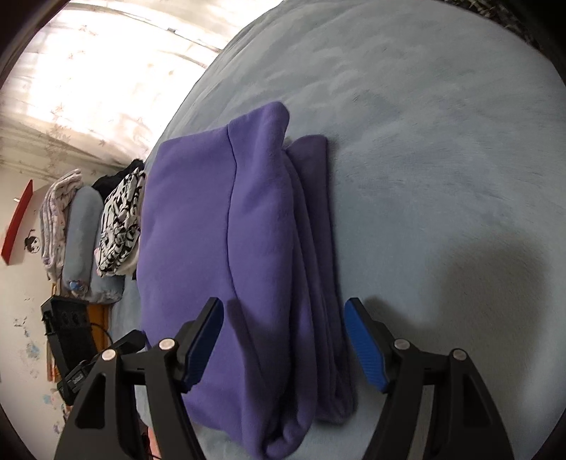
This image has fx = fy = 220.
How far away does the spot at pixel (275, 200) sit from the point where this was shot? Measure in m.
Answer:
0.129 m
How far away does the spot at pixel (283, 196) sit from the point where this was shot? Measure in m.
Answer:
0.130 m
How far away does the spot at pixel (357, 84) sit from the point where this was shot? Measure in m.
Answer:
0.174 m
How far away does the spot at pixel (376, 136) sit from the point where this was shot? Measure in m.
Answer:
0.149 m
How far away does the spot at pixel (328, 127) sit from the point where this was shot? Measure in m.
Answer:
0.188 m
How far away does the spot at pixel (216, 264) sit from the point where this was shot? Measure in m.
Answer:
0.140 m
